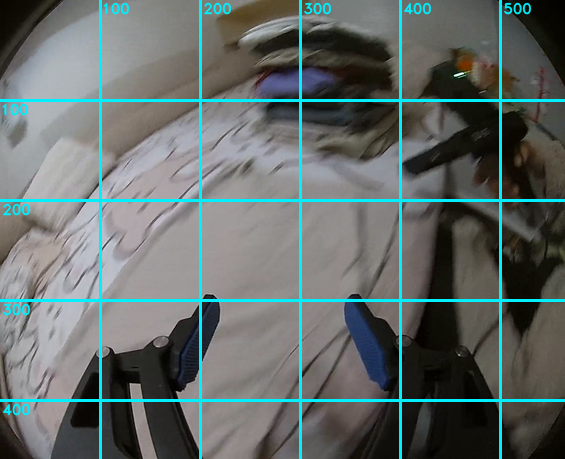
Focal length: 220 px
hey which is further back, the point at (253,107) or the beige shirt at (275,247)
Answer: point at (253,107)
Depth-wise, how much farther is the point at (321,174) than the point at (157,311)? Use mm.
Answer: 114
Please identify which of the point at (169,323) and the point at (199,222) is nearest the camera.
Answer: point at (169,323)
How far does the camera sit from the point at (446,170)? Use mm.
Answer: 300
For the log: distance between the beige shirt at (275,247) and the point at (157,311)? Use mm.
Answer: 171
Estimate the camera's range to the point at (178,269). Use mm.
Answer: 268
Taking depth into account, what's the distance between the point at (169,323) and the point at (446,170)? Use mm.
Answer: 503
